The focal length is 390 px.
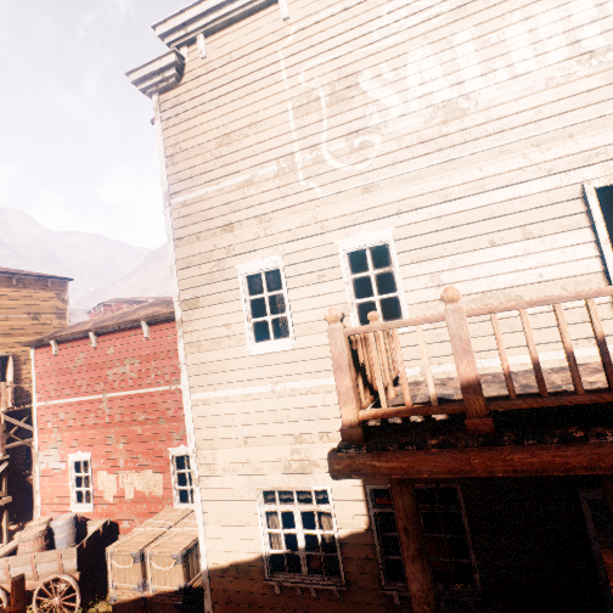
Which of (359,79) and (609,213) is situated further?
(609,213)

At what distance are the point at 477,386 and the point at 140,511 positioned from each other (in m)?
11.8

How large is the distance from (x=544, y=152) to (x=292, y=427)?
19.3ft

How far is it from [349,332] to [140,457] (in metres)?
10.7

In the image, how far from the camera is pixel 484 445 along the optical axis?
2899 mm

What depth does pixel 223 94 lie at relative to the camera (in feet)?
25.0

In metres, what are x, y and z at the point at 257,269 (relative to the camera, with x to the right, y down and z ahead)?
(-0.93, -0.71, 7.20)

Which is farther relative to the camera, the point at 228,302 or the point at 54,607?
the point at 54,607

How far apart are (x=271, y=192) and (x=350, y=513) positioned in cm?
567

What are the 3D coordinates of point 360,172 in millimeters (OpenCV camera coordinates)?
(928, -2340, 6602)

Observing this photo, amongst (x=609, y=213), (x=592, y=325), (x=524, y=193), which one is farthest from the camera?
(x=609, y=213)

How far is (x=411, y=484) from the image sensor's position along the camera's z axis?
3.67 meters

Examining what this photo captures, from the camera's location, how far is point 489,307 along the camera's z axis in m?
3.06

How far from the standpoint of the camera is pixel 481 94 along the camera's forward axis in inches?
236

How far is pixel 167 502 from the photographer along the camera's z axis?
11.3 m

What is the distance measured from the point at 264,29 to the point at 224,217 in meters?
3.82

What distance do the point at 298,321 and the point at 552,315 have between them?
3.85 metres

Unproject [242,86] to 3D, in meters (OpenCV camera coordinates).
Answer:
(-1.29, -4.43, 7.47)

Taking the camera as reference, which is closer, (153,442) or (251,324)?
(251,324)

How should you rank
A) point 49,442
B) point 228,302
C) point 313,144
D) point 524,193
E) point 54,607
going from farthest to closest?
1. point 49,442
2. point 54,607
3. point 228,302
4. point 313,144
5. point 524,193

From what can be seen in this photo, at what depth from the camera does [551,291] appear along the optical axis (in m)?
5.63

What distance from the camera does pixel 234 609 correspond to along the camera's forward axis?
23.8 feet

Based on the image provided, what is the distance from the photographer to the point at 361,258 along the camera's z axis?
1739 cm
